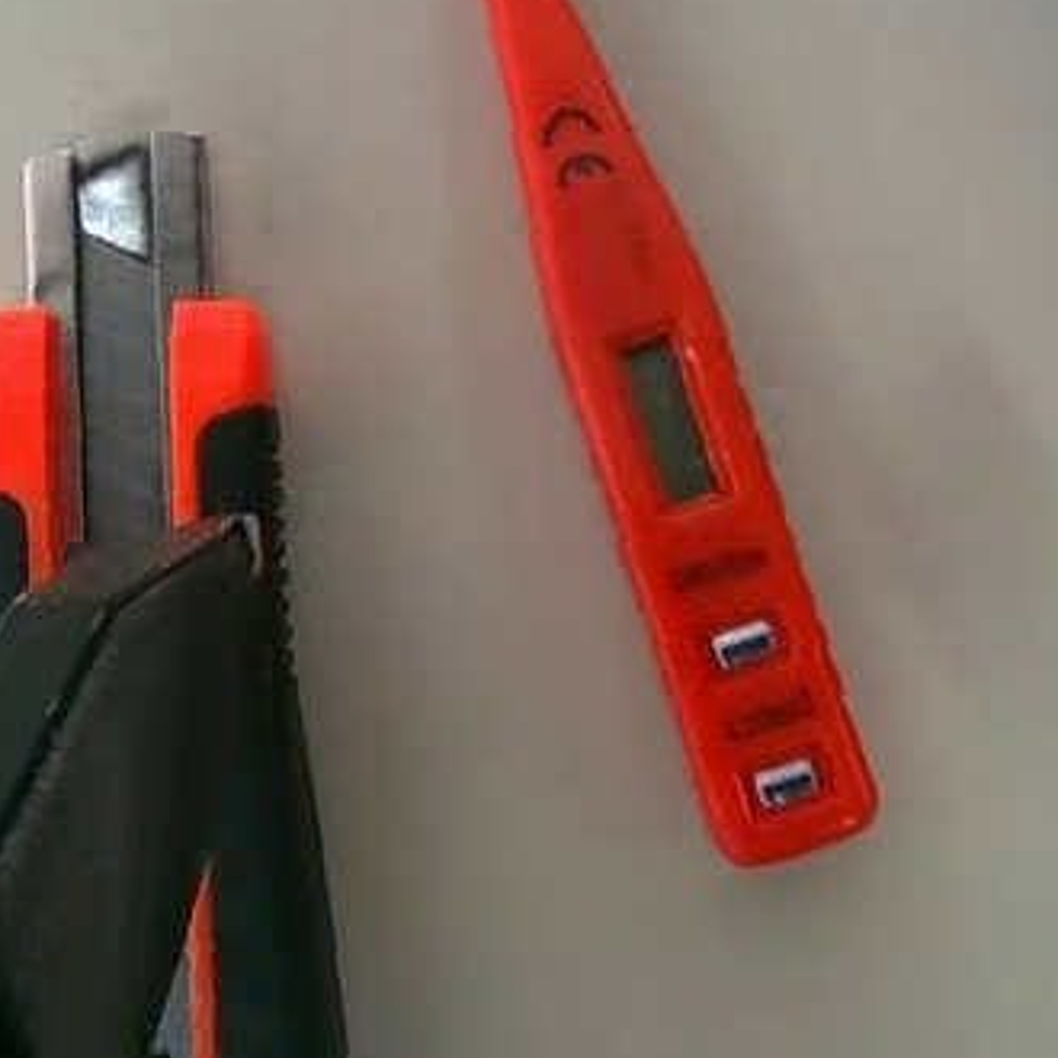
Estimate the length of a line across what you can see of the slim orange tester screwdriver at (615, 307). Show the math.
Actual span ≈ 1.7 cm
Edges: (553, 328), (703, 279)
Span in pixels = √((703 - 553)² + (328 - 279)²) = 158 px
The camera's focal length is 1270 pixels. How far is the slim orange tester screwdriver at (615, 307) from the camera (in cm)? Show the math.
Depth = focal length × actual span / span in pixels = 1270 × 1.7 / 158 = 13.7 cm
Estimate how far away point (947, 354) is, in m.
0.14
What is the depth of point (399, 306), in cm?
13.9
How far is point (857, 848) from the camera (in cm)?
13.9
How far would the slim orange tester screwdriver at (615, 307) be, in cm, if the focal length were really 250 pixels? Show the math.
Depth = focal length × actual span / span in pixels = 250 × 1.7 / 158 = 2.7 cm
